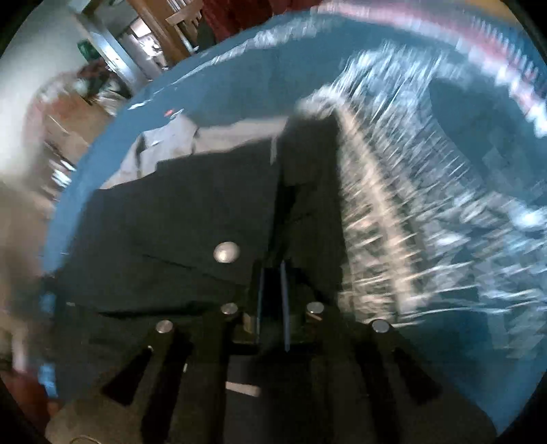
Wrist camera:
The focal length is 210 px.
Measured from the camera, the bedspread seen at (427, 205) is 0.108 meters away.
Along the viewing axis, the spot at (176, 111) lies beyond the spot at (356, 250) by 0.238 meters.
The spot at (447, 205) appears at a camera distance of 0.100 meters.
The image puts the spot at (402, 167) at a depth of 0.126 meters.
